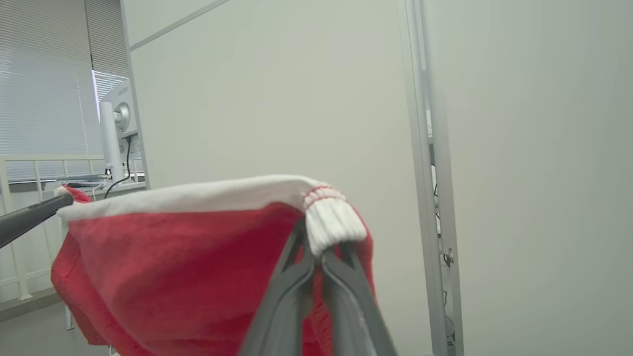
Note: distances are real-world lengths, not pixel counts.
The segment joining the point at 114,138 and the point at 476,99 has a length of 5 ft.
The point at 119,165 lies at roughly 5 ft from the camera.
In terms of distance to the camera, between the point at 8,328 and the point at 30,71 the larger belongs to the point at 30,71.
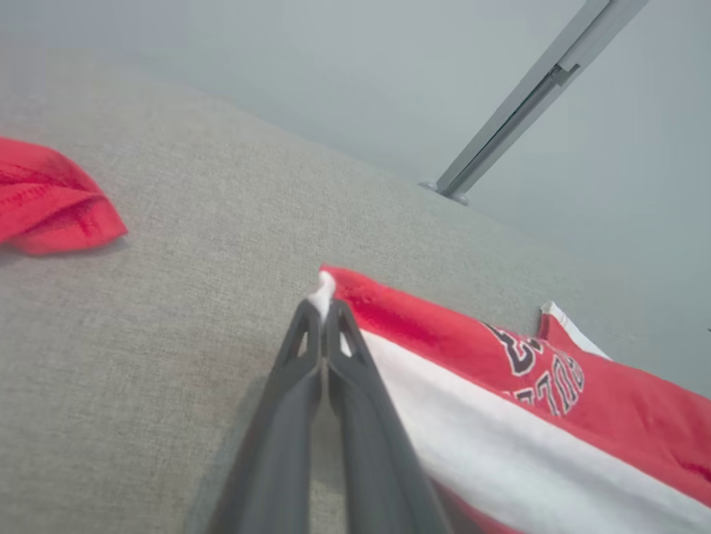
The segment joining the point at 346,199 and the point at 503,195 has a length of 2 ft.
The point at 342,199 lies at roughly 1 ft from the camera.
In terms of distance to the camera, between the point at 184,463 and the point at 346,199 the larger belongs to the point at 346,199.
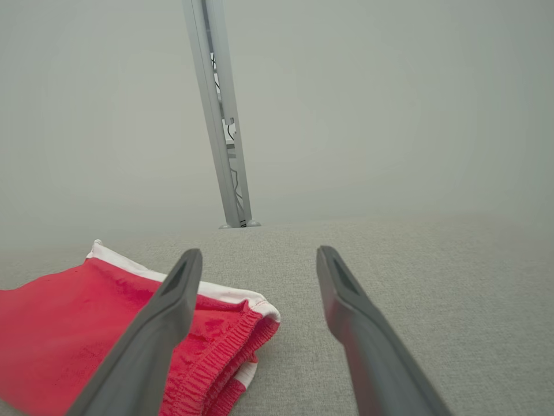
The segment joining the point at 497,112 and the point at 42,91 has a length of 3 ft.
The point at 549,48 lies at roughly 2 ft from the camera.
In terms of distance to the camera, between the point at 42,91 and the point at 535,217 the larger belongs to the point at 535,217.
